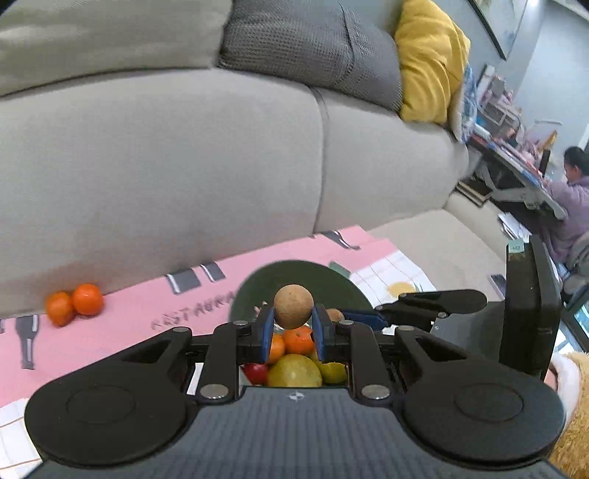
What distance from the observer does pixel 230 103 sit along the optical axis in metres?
0.321

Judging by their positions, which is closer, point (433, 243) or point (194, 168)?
point (194, 168)

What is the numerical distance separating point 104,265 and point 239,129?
0.250 meters

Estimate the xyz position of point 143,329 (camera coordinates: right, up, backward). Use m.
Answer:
(-0.176, -0.091, -0.270)

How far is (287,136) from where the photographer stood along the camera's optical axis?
0.393 metres

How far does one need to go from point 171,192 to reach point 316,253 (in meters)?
0.257

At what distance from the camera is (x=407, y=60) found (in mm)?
519

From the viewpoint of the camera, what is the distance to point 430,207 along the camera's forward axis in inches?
32.52

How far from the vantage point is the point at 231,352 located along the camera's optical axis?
0.268ft

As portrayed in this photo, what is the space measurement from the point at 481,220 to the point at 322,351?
1.024 meters

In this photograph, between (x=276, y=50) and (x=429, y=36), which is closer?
(x=276, y=50)

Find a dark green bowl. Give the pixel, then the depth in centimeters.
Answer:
[316, 274], 33.2 centimeters

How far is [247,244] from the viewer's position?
41.8 cm

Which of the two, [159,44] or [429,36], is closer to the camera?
[159,44]

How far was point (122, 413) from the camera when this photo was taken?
0.149 feet

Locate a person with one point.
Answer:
(574, 191)

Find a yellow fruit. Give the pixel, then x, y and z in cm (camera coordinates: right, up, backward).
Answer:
[295,372], at (-0.2, -12.2, -25.6)

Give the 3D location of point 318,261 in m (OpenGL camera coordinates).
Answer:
(0.035, -0.019, -0.448)

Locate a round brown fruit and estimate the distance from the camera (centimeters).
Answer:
(293,305), 13.9 centimeters

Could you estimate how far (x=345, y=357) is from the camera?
0.098 metres

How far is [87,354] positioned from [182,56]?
0.388 m
